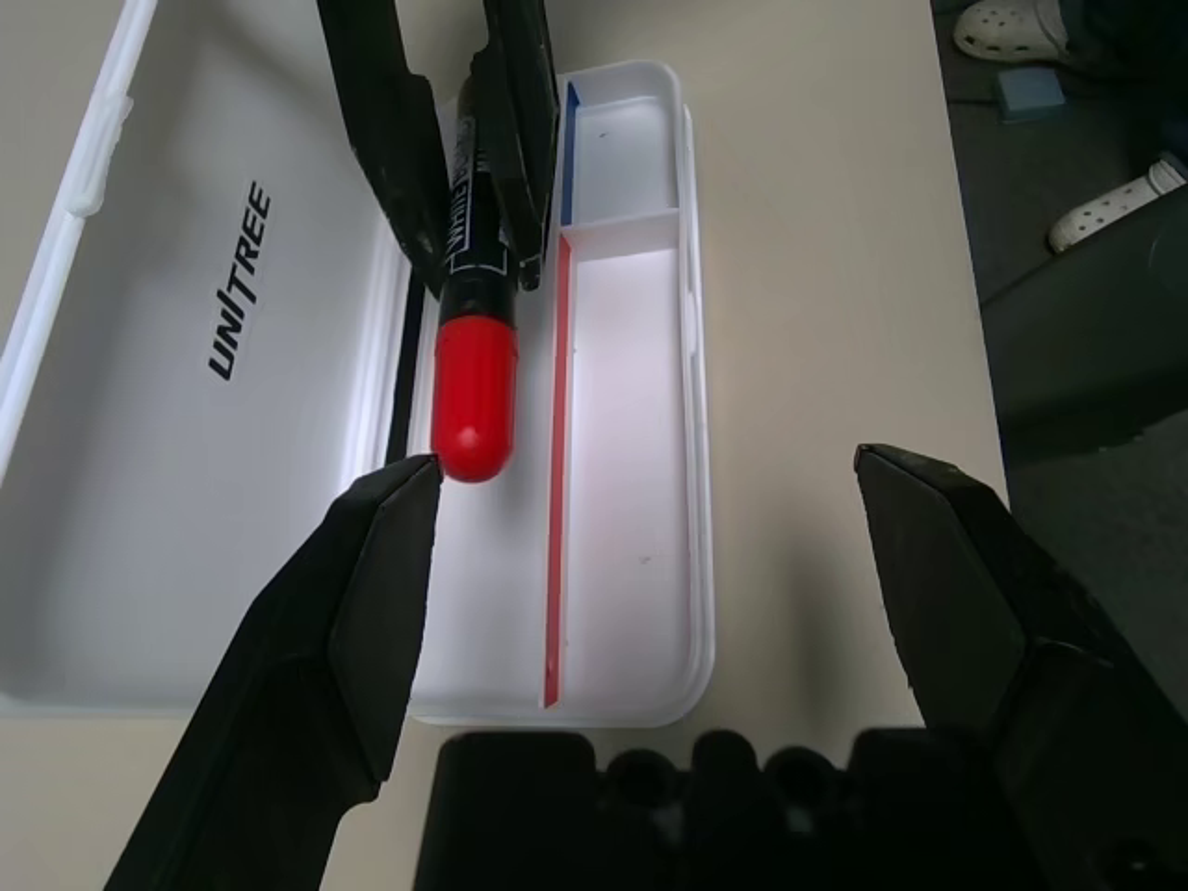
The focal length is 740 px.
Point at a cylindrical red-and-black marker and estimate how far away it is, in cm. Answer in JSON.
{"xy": [476, 325], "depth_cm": 16.0}
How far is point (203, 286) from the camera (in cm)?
16.4
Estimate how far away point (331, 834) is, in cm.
8.5
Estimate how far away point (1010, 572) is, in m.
0.080
